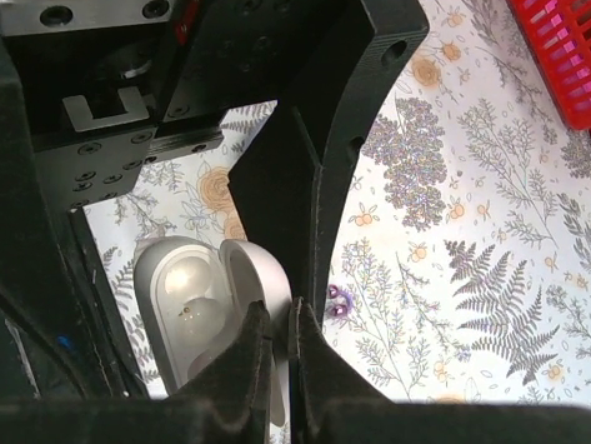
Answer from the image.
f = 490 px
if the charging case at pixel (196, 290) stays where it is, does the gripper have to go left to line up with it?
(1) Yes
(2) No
1
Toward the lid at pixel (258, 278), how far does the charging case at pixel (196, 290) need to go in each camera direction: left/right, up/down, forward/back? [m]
right by 0.019 meters, up by 0.004 meters, back by 0.010 meters
